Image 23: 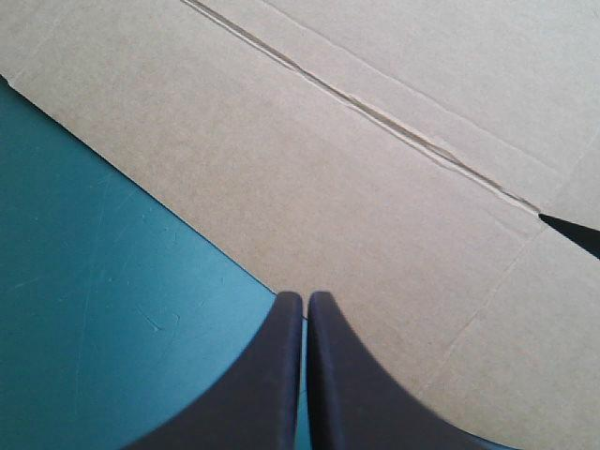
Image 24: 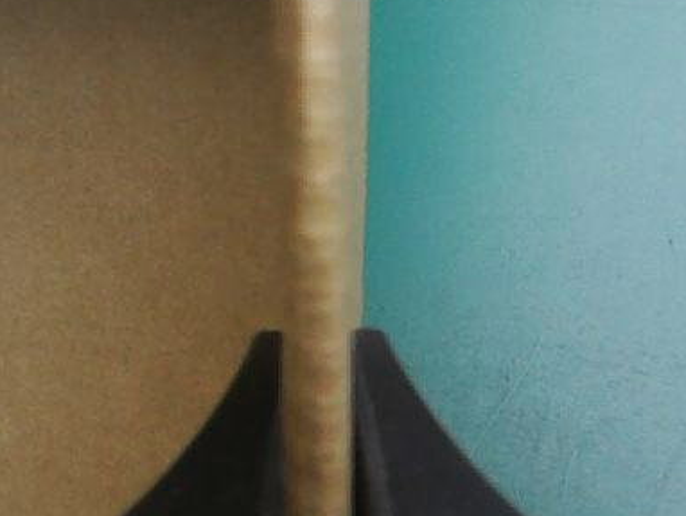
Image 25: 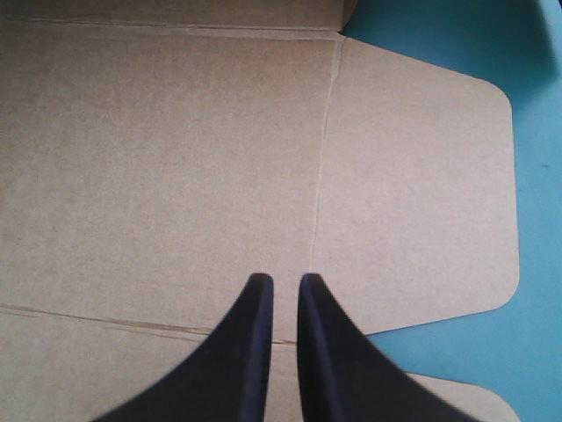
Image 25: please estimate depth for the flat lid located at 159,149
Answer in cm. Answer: 25 cm.
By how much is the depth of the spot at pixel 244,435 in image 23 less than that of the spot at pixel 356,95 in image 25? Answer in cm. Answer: 18 cm.
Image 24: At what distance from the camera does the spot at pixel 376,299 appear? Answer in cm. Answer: 52 cm.
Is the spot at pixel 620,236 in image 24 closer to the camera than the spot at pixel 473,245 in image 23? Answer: No.
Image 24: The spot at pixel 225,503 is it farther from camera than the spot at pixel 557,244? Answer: No.
